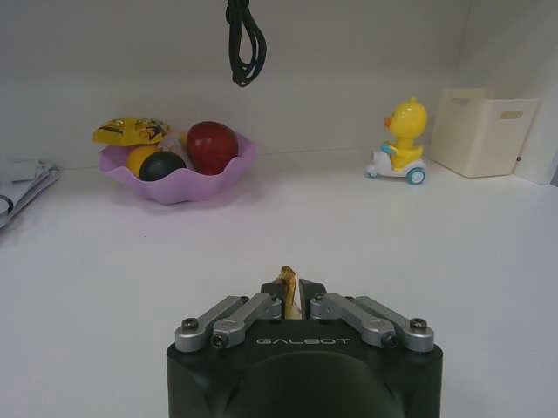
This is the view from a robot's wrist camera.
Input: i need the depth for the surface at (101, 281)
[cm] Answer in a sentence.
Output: Looking through the camera, the surface at (101, 281) is about 31.2 centimeters away.
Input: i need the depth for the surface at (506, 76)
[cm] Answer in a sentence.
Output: Looking through the camera, the surface at (506, 76) is about 55.0 centimeters away.
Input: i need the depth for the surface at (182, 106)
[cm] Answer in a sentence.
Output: Looking through the camera, the surface at (182, 106) is about 56.2 centimeters away.
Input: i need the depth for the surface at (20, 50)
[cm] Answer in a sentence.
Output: Looking through the camera, the surface at (20, 50) is about 47.6 centimeters away.
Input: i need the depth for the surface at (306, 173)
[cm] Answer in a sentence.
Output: Looking through the camera, the surface at (306, 173) is about 55.0 centimeters away.
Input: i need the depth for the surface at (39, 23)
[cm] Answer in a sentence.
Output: Looking through the camera, the surface at (39, 23) is about 46.7 centimeters away.
